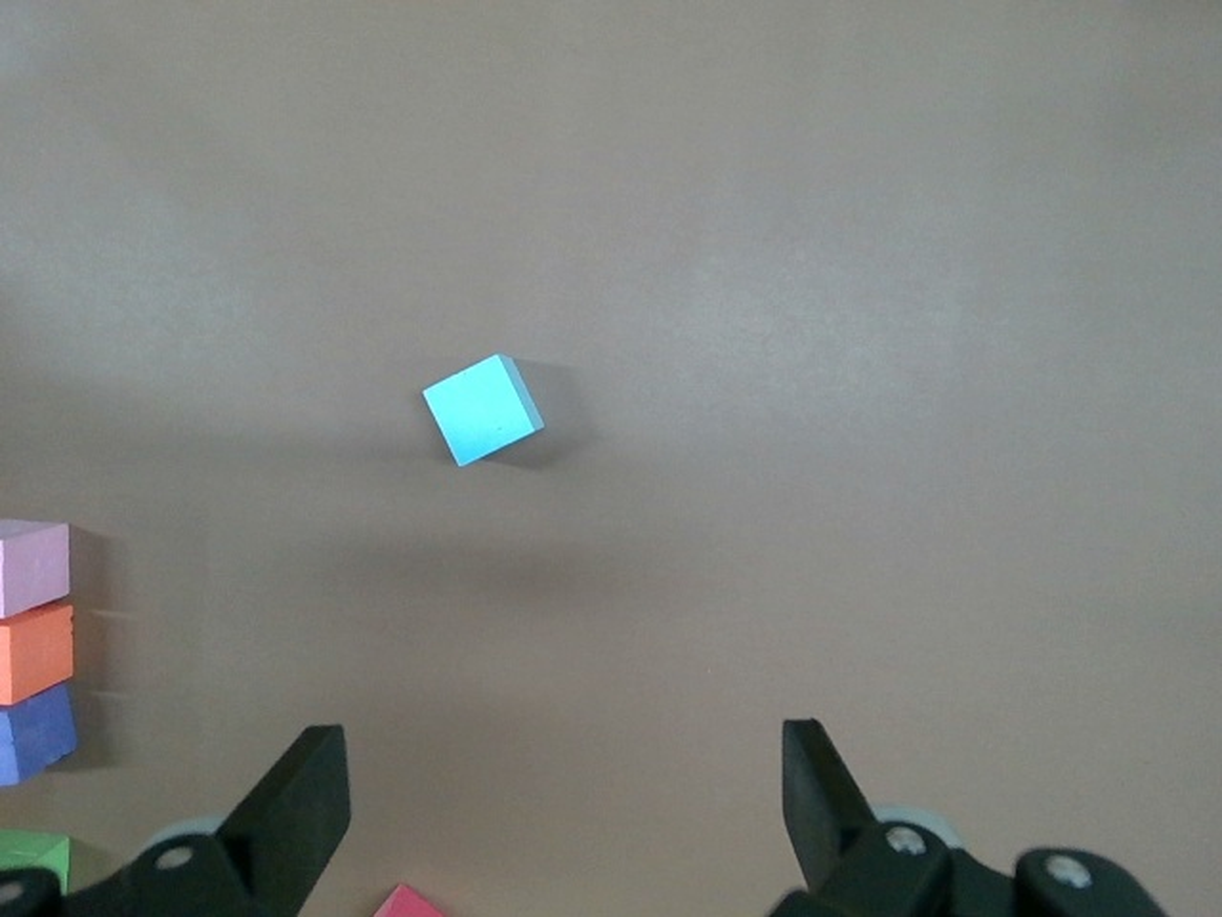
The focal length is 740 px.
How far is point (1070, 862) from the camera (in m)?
0.096
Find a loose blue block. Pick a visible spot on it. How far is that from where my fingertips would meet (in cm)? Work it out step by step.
Where the fingertips would meet: at (566, 730), depth: about 16.4 cm
Loose blue block: at (482, 411), depth: about 50.7 cm
Forward = object depth - fingertip depth = 50.7 - 16.4 = 34.3 cm
Right of the fingertips: about -8.0 cm
Down from the fingertips: about -9.4 cm
Distance = sqrt(forward^2 + right^2 + down^2) = sqrt(34.3^2 + (-8.0)^2 + (-9.4)^2) = 36.5 cm
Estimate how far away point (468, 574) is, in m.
0.583
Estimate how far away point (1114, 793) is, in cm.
57.5
